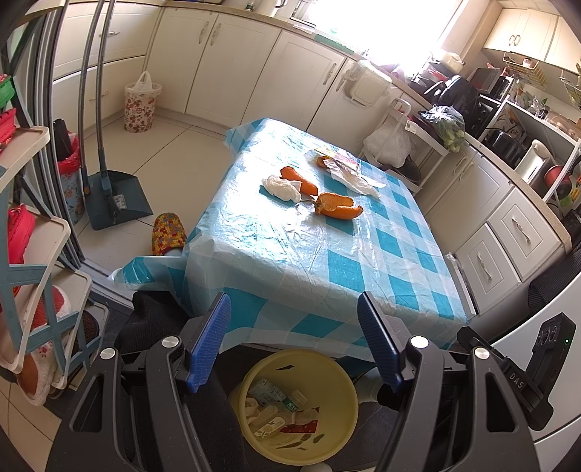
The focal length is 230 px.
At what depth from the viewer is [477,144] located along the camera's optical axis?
833 mm

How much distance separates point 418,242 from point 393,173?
2.475 feet

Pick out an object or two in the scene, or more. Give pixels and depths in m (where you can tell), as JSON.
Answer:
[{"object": "flowered bin", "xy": [140, 108], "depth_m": 0.900}, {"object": "dustpan", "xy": [119, 197], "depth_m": 0.685}, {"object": "shelf rack", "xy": [29, 255]}, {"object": "white tissue wad", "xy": [281, 187], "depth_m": 0.338}, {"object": "yellow bucket", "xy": [257, 376]}, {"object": "table", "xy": [389, 270], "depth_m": 0.340}]

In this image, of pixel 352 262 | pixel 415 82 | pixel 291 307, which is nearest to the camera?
pixel 291 307

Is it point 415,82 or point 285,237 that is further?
point 415,82

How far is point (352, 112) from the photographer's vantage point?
43.86 inches

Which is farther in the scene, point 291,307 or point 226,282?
point 291,307

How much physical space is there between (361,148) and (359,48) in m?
0.85

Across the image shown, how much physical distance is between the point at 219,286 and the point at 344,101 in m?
1.21

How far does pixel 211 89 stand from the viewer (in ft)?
3.54

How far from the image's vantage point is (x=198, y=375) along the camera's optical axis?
0.221 ft

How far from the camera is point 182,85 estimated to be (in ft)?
3.44

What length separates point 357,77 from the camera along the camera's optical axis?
90.3 cm

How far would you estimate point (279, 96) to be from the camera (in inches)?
43.59

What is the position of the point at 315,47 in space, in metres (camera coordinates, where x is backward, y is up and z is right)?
(-0.898, 0.967, 0.123)

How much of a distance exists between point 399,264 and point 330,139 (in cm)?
107.1

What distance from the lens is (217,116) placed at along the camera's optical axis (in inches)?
47.39

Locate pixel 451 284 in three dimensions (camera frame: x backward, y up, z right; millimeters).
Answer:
(-402, -104, 344)
